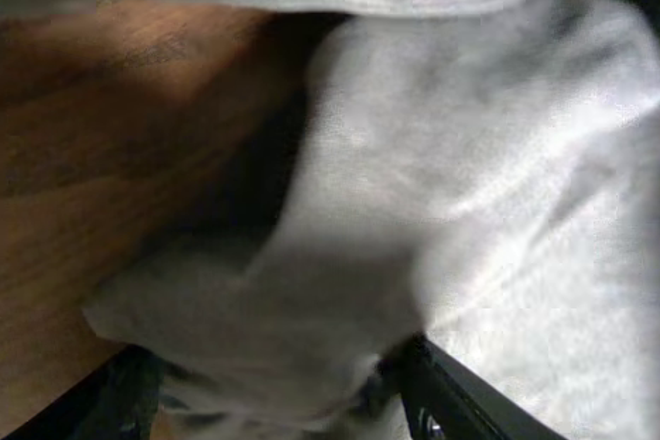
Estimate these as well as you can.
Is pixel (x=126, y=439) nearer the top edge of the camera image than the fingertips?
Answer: no
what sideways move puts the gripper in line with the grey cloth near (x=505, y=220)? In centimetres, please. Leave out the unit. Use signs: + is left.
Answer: -4.8
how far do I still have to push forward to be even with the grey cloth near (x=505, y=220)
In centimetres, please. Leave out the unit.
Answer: 1.3
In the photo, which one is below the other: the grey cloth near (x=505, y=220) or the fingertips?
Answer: the fingertips
